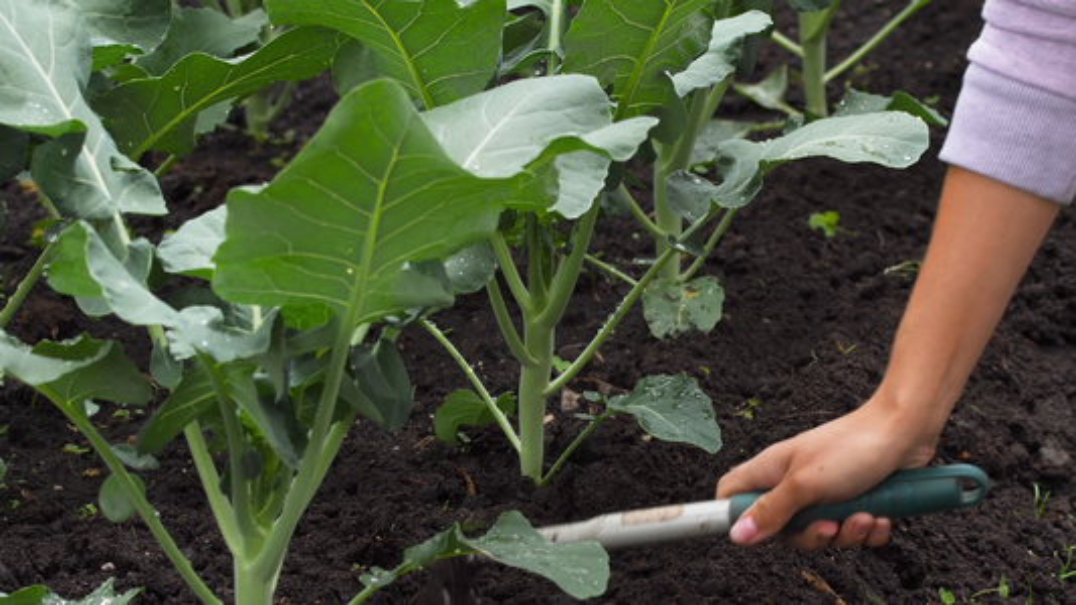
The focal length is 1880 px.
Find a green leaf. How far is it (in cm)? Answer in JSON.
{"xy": [356, 214], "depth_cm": 85.8}
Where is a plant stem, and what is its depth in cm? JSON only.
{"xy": [677, 164], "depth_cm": 138.3}
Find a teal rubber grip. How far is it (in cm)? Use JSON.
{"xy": [895, 497], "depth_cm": 100.0}
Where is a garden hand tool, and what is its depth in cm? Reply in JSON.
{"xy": [725, 513], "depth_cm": 103.2}
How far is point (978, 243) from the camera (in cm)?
94.1
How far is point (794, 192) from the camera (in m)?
1.645
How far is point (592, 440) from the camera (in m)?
1.268
